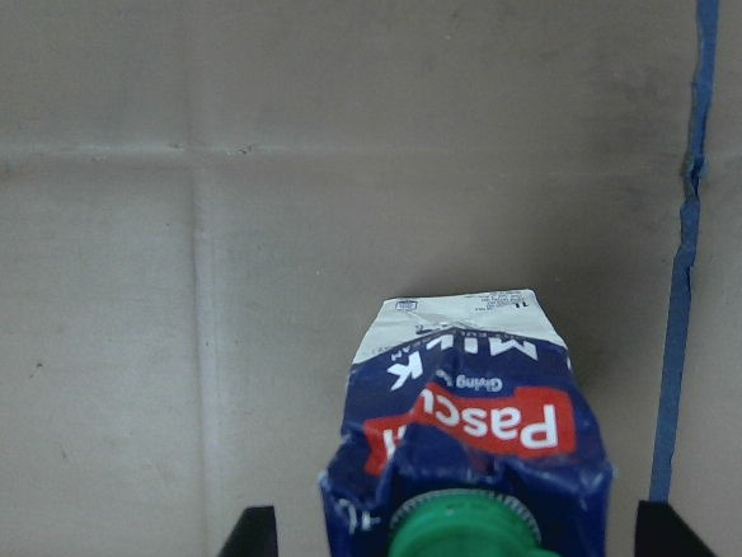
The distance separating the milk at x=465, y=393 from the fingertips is 0.040m.
